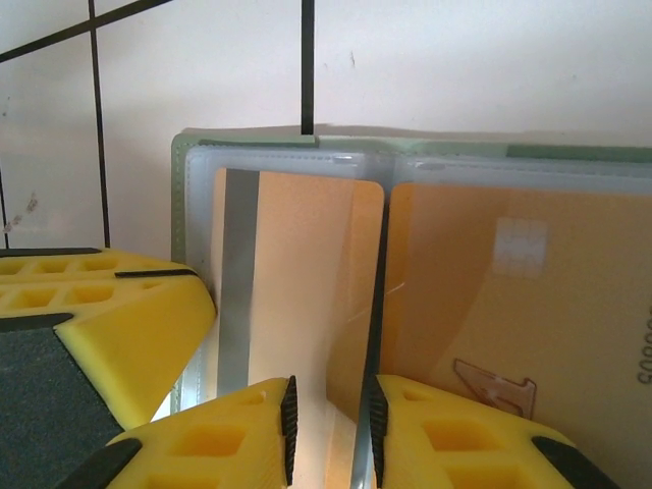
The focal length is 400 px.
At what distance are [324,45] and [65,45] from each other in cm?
12.7

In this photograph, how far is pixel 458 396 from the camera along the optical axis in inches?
3.01

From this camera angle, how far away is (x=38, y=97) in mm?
180

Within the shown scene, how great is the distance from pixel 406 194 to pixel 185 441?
0.202ft

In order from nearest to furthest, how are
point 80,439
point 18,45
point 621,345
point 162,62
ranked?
point 621,345
point 80,439
point 162,62
point 18,45

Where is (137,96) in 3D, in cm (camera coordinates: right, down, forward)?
(-6.7, -5.4, 14.2)

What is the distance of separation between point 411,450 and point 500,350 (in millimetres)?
26

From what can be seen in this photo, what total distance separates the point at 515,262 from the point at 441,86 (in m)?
0.041

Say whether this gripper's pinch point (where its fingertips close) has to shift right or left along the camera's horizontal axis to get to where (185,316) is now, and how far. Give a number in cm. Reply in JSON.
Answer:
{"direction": "left", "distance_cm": 4.1}

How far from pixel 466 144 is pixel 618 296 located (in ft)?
0.131

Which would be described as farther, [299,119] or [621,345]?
[299,119]

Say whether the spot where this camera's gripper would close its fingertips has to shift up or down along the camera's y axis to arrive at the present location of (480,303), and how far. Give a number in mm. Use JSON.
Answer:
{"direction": "up", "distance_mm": 24}

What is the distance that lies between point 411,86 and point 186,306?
0.264 feet

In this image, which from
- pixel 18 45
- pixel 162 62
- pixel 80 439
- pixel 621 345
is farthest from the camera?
pixel 18 45

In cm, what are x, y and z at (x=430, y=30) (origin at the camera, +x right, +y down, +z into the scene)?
(2.2, -4.7, 8.5)

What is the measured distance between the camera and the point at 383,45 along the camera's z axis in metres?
0.091

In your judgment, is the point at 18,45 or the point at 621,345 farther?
the point at 18,45

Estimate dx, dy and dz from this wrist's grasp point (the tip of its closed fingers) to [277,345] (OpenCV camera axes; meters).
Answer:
(-0.015, -0.009, 0.014)

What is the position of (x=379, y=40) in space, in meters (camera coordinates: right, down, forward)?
(0.012, -0.048, 0.092)

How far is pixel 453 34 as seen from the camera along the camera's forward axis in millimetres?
83

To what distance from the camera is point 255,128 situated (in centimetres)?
11.5

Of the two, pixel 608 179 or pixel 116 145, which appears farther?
pixel 116 145

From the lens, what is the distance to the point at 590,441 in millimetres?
69

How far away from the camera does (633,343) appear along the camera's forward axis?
6.5 centimetres

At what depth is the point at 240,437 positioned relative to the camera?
6.8 cm

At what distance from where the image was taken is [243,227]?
0.364 ft

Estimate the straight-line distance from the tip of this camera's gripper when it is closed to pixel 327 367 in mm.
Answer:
8
